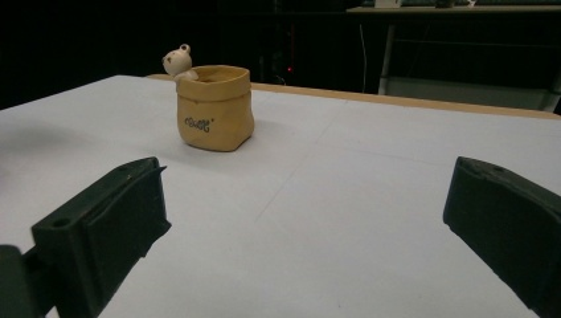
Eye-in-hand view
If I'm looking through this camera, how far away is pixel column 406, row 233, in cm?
20.1 centimetres
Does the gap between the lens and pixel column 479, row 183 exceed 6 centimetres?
yes
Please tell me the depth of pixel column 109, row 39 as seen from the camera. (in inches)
51.5 inches
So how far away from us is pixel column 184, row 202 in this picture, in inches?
9.5 inches
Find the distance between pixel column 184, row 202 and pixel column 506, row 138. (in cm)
34.2 centimetres
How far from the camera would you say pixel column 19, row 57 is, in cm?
102.4 centimetres
